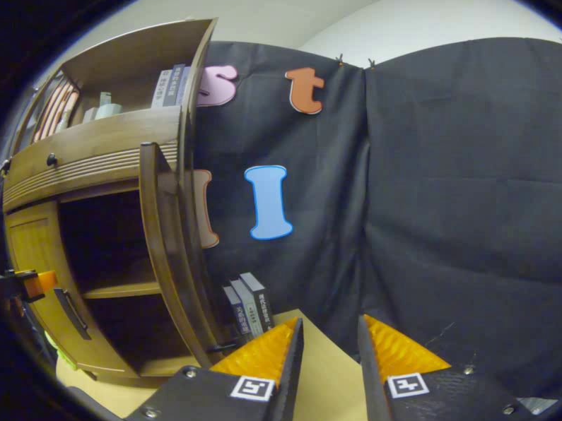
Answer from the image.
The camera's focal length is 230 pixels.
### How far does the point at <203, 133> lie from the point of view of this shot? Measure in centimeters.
About 73.0 centimeters from the camera.

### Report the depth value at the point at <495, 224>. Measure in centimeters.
Approximately 42.7 centimeters.

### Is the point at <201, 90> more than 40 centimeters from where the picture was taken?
yes

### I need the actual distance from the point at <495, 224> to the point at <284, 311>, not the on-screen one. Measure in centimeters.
Around 82.0 centimeters.

